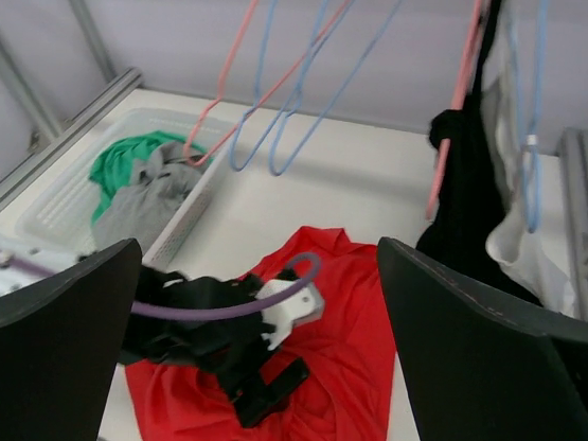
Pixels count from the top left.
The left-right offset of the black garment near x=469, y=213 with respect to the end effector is 23.2 centimeters to the right.
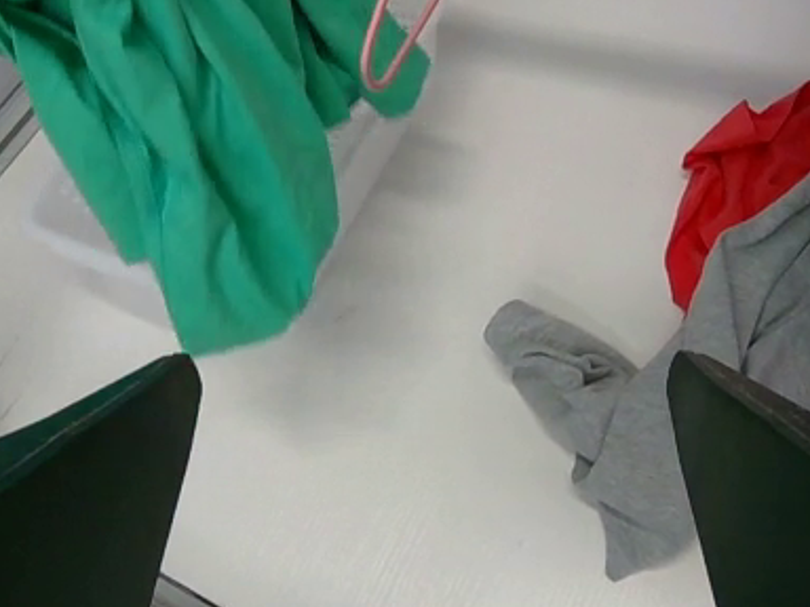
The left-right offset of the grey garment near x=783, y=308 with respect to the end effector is 21.9 centimeters to the right.
